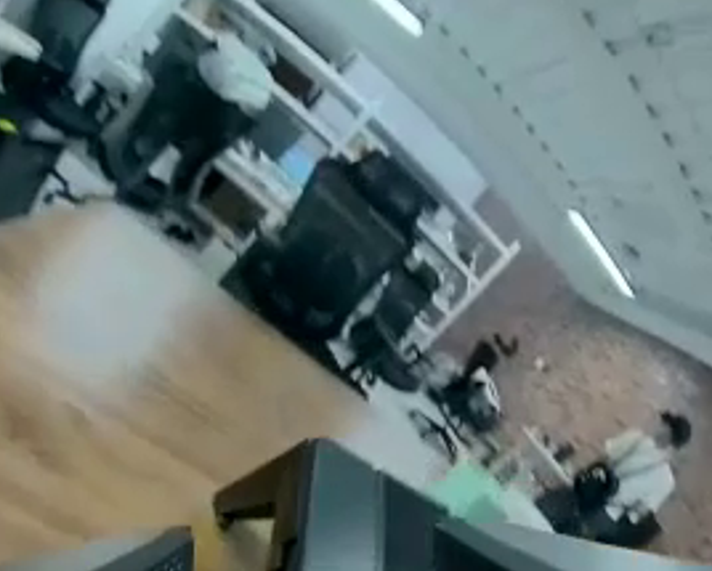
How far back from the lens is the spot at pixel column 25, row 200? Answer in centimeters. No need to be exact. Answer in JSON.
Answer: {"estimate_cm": 118}
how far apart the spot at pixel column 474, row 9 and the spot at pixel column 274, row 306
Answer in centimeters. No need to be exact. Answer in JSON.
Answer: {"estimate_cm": 271}
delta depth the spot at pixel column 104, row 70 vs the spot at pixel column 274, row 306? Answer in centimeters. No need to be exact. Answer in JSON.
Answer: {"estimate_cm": 85}
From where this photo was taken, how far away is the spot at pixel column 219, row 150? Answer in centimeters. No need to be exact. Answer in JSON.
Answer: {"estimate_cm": 173}
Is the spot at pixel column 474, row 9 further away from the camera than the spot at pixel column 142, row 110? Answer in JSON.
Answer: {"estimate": true}
